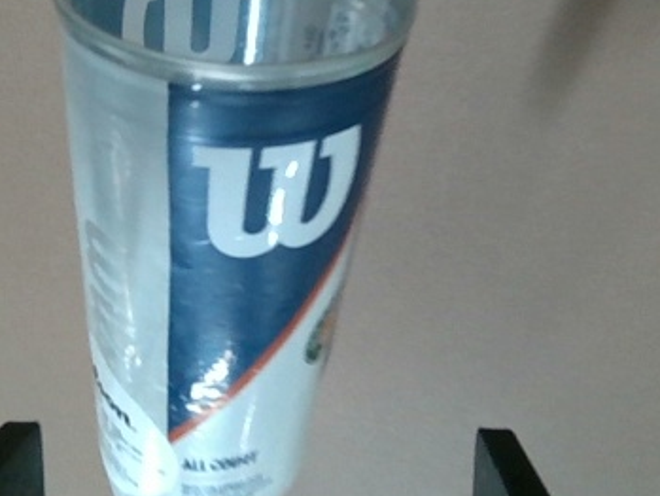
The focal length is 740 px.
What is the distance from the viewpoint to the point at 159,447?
8.25 inches

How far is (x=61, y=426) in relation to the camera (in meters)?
0.348

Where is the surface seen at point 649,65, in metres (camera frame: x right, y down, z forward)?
(0.083, -0.048, 0.190)

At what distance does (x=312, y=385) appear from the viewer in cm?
21.4

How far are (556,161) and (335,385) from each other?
13.2cm

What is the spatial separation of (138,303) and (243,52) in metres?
0.066

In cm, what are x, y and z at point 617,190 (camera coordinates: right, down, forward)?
(8.5, -1.7, 21.8)

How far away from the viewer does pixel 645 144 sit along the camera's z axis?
206 millimetres

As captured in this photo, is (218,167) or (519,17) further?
(519,17)

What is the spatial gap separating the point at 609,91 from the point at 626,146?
19mm

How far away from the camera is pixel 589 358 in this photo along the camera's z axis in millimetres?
270

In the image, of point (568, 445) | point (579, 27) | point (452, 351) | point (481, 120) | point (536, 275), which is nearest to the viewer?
point (579, 27)

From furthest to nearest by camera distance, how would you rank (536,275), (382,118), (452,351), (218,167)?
(452,351) > (536,275) > (382,118) > (218,167)

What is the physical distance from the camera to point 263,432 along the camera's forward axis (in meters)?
0.210

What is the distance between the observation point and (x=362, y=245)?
245 mm

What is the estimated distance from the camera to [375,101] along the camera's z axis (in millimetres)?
153

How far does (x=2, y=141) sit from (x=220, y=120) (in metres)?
0.135

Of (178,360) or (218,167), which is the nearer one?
(218,167)

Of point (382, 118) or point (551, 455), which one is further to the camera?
point (551, 455)

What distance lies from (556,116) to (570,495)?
0.196 m

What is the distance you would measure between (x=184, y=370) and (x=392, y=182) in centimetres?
8.6

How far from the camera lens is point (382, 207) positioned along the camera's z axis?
23.3 centimetres

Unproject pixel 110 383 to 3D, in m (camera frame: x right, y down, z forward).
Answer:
(-0.060, 0.037, 0.202)
